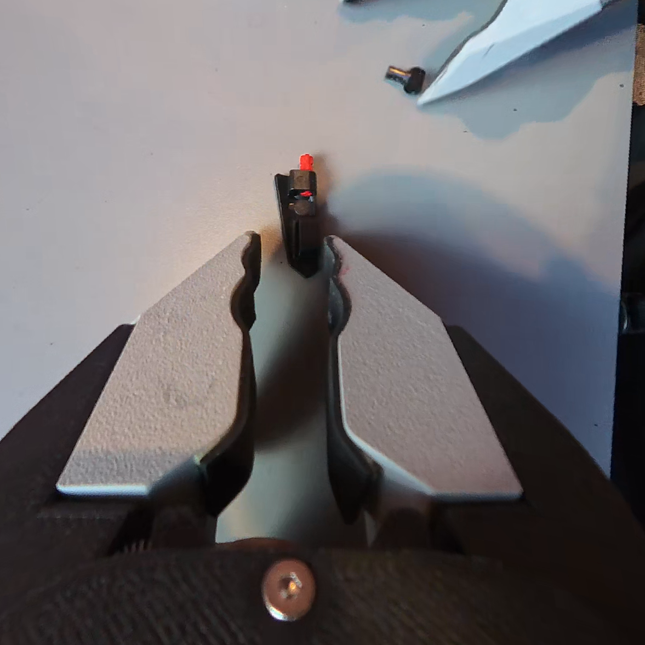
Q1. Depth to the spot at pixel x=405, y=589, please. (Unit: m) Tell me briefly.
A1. Roughly 0.054m from the viewpoint.

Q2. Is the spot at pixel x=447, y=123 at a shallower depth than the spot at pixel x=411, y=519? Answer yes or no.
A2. no

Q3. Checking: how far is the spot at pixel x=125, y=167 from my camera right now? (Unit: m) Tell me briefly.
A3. That's 0.144m.

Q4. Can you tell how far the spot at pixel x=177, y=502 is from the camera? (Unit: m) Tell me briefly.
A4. Maybe 0.067m.

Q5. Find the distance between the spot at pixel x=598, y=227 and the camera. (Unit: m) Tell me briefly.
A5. 0.192m from the camera.

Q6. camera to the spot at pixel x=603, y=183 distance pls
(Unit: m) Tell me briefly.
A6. Estimated at 0.197m.

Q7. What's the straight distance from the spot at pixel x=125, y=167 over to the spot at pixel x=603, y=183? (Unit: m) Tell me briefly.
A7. 0.199m

